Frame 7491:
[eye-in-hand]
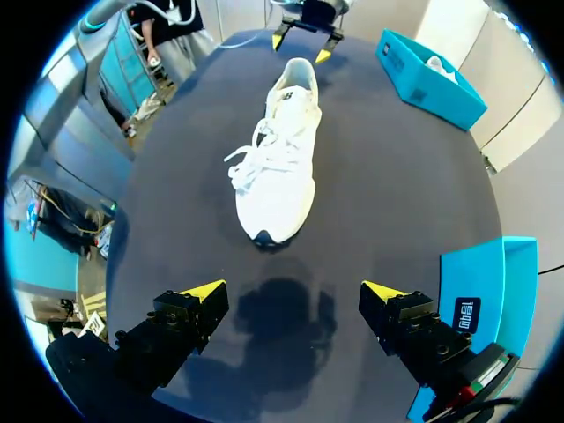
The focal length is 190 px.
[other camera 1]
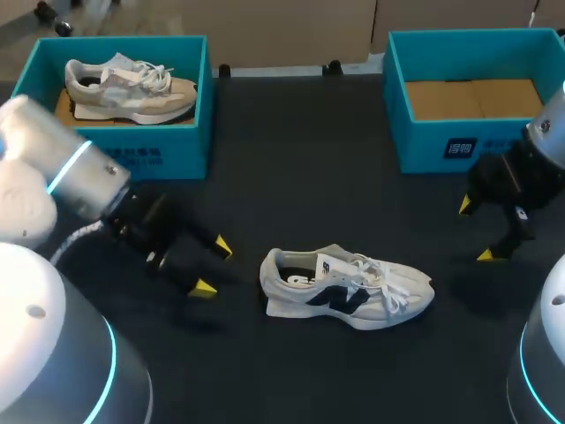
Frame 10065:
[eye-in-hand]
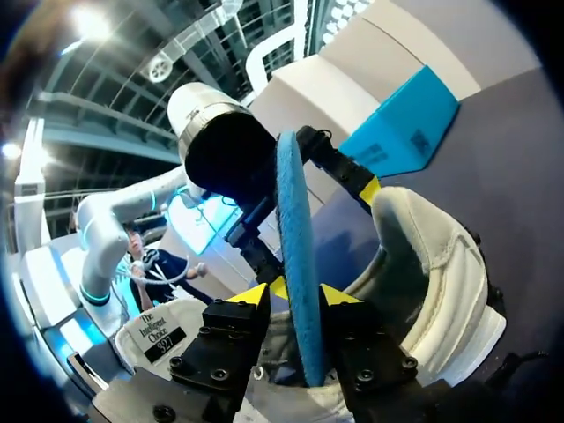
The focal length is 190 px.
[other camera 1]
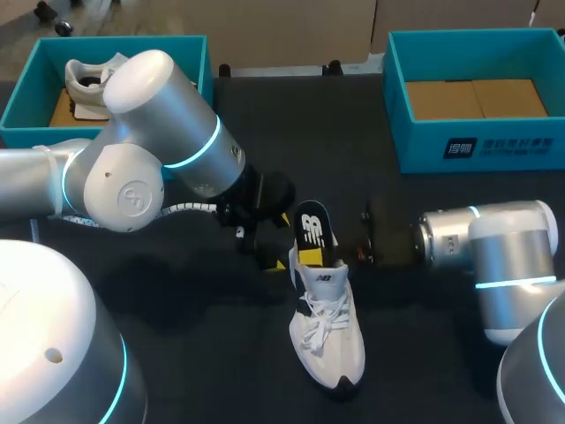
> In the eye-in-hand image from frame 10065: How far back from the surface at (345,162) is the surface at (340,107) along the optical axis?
137.5 cm.
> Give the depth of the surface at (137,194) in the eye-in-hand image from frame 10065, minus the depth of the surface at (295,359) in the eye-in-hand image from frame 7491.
18.5 cm.
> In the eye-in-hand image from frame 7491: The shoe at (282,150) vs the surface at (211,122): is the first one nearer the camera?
Yep.
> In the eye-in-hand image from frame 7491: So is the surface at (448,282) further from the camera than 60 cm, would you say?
Nope.
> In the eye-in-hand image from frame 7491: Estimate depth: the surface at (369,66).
42.9 cm.
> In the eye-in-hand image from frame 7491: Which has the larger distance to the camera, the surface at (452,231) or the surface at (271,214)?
The surface at (452,231).
